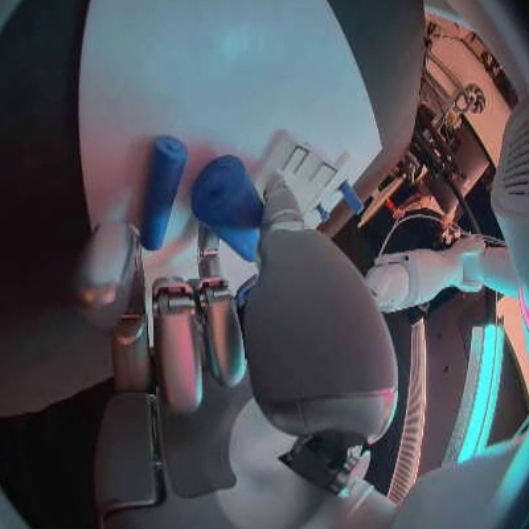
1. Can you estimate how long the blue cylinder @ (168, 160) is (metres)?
approx. 0.053 metres
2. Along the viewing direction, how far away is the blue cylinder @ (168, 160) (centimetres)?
approx. 6.4 centimetres
